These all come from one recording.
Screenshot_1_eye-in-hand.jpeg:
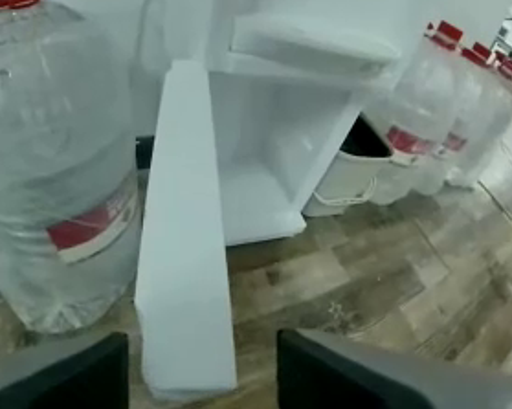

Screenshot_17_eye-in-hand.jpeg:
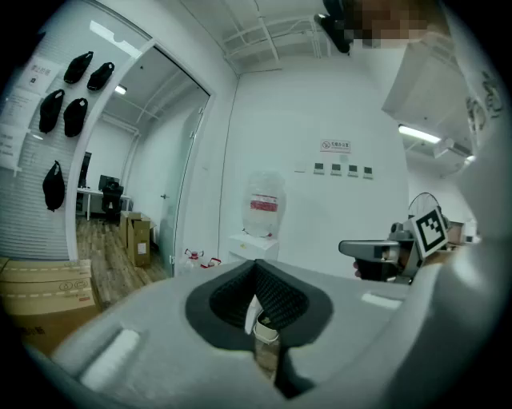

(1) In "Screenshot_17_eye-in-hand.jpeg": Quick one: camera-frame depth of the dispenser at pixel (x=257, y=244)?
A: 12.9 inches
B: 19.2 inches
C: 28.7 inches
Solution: C
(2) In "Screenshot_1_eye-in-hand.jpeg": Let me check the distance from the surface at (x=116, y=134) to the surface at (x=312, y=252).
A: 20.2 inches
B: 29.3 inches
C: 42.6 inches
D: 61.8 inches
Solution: A
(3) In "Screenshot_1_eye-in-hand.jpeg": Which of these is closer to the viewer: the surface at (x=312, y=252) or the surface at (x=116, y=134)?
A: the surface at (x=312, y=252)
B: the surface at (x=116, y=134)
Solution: B
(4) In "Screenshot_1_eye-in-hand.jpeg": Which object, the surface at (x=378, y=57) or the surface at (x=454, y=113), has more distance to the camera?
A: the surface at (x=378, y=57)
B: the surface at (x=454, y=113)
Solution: B
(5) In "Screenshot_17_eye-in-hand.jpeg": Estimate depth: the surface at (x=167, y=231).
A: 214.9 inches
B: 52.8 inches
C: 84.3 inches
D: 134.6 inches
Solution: B
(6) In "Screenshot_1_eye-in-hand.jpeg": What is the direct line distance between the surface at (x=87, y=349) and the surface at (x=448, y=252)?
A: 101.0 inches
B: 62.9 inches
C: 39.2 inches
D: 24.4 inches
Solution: C
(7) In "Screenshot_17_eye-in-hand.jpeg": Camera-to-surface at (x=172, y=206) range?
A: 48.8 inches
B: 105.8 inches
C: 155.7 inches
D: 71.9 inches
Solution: A
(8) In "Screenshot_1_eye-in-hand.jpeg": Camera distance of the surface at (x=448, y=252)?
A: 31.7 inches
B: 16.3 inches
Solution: A
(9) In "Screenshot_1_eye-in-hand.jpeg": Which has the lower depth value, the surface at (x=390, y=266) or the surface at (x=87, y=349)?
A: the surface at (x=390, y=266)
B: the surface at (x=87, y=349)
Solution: B
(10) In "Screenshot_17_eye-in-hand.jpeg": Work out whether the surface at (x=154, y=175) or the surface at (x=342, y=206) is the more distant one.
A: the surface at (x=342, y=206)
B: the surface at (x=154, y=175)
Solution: B
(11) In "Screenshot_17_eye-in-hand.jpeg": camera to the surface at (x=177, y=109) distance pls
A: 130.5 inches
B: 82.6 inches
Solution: B
